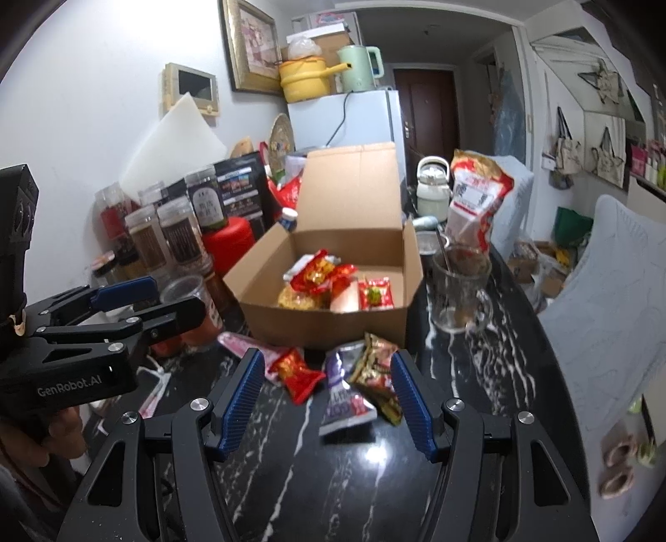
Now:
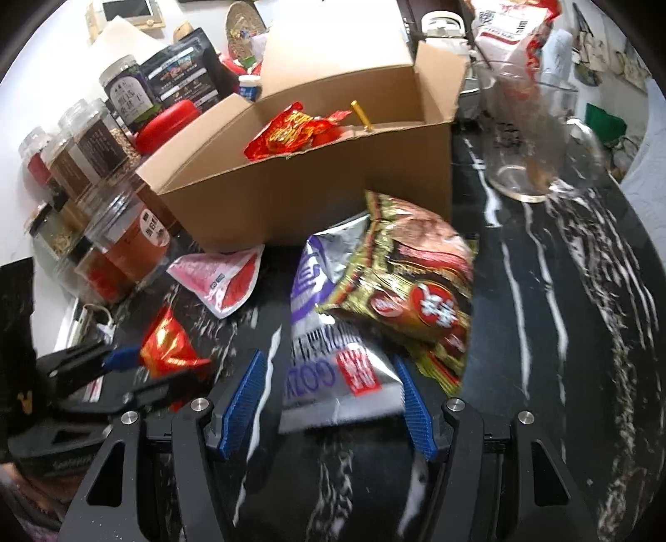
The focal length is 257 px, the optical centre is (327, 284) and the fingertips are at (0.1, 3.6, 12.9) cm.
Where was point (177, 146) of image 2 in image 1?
[245, 266]
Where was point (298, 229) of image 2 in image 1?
[324, 342]
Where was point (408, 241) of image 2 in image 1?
[381, 358]
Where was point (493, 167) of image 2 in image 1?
[436, 310]
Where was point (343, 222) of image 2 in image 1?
[351, 344]
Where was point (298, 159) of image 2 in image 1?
[329, 312]
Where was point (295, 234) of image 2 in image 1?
[322, 344]
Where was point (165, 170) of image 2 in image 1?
[240, 285]
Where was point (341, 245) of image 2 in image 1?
[350, 356]
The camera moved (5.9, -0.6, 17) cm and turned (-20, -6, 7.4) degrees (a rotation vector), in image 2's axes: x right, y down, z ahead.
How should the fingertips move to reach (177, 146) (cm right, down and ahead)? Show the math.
Match in image 1: (245, 266)
Lens distortion: too large to triangulate
Depth by eye ≈ 20.9 cm
Right of the camera ≈ -16.0 cm
Down from the camera ≈ -14.7 cm
From the fingertips = (right, down, depth) - fingertips = (-16.0, -14.7, 20.9) - (0.1, 3.6, 12.9) = (-16.1, -18.3, 8.0) cm
Between the fingers? no
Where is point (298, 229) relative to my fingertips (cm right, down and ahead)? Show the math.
Match in image 1: (324, 342)
Lens distortion: small
Corrected for the turn = (324, 342) rotated by (20, 6, -7.4) degrees = (353, 250)
Disparity in x = 353 - 298 = 55 px
Pixels from centre = 353 - 327 = 26 px
Depth = (focal length * move right - pixels from centre * move ahead) / disparity = (257 * 5.9 - 26 * 17) / 55 = (1516.3 - 442) / 55 = 1074.3 / 55 = 19.5 cm
Right of the camera = (x - centre x) * depth / focal length = (298 - 327) * 19.5 / 257 = -2.2 cm
Down from the camera = (y - centre y) * depth / focal length = (229 - 284) * 19.5 / 257 = -4.2 cm
From the fingertips = (right, down, depth) - fingertips = (-2.2, -4.2, 19.5) - (0.1, 3.6, 12.9) = (-2.3, -7.8, 6.6) cm
Between the fingers? no
